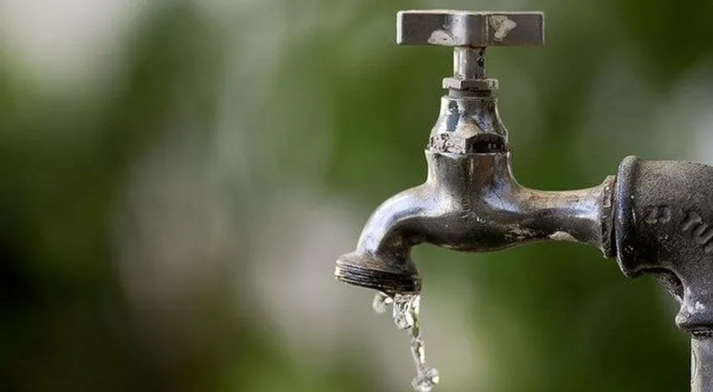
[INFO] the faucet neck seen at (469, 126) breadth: 0.023 m
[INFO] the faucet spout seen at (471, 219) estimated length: 0.092 m
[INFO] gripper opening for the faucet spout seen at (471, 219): 0.032 m
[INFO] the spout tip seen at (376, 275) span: 0.029 m
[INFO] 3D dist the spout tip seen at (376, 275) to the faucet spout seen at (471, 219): 0.036 m
